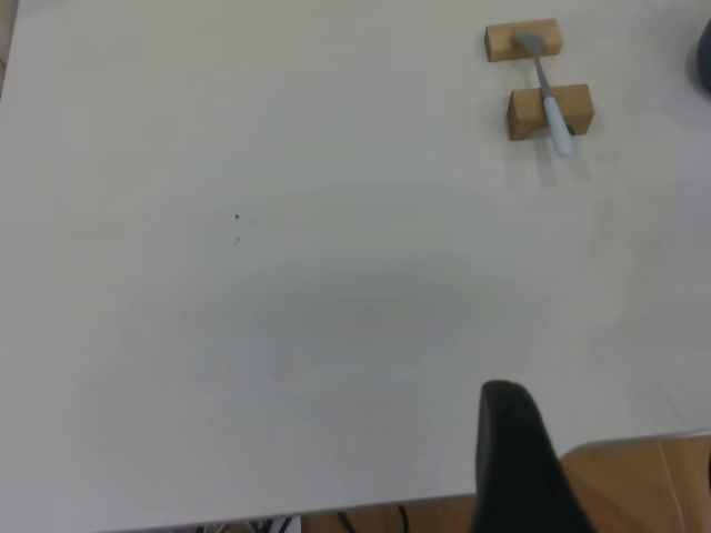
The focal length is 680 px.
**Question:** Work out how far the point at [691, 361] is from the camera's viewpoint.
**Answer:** Estimated at 47.6 centimeters.

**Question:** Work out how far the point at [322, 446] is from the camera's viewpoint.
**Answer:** Estimated at 47.1 centimeters.

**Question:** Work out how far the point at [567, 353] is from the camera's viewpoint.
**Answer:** Estimated at 48.5 centimeters.

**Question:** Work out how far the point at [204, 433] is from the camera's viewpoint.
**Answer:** Estimated at 48.1 centimeters.

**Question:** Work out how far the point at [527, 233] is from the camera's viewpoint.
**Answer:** Estimated at 52.8 centimeters.

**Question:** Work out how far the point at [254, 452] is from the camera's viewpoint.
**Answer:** Estimated at 47.3 centimeters.

